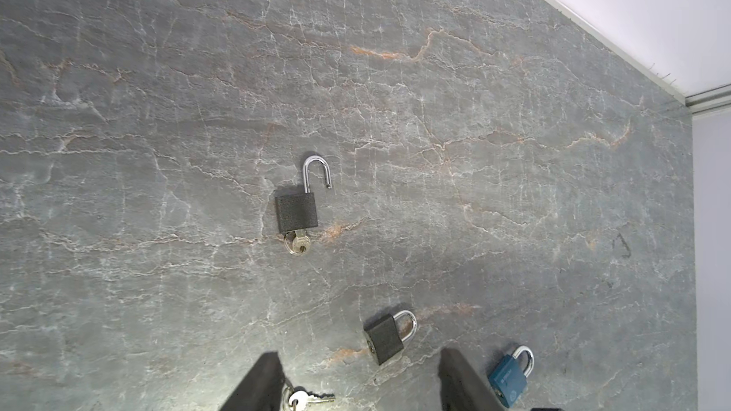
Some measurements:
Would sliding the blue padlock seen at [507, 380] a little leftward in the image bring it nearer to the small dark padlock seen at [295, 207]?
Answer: yes
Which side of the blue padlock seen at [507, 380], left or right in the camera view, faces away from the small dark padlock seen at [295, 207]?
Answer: right
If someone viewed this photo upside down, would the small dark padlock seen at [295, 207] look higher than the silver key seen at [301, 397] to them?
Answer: no
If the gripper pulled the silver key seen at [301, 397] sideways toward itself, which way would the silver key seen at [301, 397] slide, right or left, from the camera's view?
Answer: right
